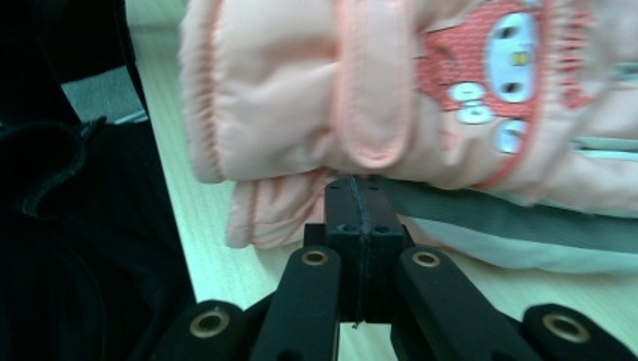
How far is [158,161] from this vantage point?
0.988 feet

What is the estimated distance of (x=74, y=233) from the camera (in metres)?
0.263

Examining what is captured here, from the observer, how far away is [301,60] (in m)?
0.117

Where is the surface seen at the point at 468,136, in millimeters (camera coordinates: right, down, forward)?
(57, -17, 123)

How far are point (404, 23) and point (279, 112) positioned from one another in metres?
0.043

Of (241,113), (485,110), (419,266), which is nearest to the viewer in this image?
(419,266)

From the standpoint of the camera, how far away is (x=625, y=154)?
108 millimetres

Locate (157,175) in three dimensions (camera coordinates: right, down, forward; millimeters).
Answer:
(-146, -6, 295)

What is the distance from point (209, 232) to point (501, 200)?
0.151 metres

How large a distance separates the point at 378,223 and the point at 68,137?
27.9 centimetres

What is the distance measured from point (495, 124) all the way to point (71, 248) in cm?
30.2

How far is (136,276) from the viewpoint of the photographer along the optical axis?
0.258 meters

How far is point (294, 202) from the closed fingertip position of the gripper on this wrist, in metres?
0.025

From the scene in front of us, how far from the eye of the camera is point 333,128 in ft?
0.333

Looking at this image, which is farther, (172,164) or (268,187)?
(172,164)

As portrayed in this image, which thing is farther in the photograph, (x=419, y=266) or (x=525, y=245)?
(x=525, y=245)

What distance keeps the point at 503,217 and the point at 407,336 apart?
0.324 feet

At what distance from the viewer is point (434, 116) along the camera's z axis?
0.344ft

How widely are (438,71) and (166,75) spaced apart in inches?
8.89

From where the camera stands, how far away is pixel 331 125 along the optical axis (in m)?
0.101

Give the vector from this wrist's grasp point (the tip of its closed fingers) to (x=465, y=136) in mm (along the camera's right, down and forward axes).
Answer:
(46, -25, 10)

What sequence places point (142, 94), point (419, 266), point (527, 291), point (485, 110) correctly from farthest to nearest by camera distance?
1. point (142, 94)
2. point (527, 291)
3. point (485, 110)
4. point (419, 266)

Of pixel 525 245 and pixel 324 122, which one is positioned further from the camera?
pixel 525 245

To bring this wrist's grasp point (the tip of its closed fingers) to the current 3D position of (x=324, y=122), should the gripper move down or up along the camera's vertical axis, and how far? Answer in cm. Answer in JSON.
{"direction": "up", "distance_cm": 2.6}

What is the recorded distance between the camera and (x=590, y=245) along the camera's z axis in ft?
0.433

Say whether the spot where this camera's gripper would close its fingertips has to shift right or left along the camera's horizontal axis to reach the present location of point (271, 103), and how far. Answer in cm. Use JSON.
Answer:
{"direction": "left", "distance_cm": 2.2}

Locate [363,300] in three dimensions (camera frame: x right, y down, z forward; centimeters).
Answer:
(1.2, 3.0, 8.2)
